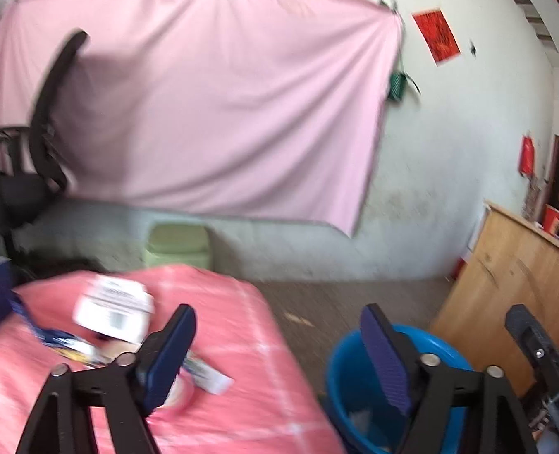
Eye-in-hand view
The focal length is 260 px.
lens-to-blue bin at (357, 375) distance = 14 in
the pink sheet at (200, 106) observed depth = 32 in
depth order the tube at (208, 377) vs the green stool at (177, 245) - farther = The green stool
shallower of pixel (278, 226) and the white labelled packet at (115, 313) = The white labelled packet at (115, 313)
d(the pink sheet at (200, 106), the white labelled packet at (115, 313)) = 32 in
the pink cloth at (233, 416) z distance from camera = 6 in
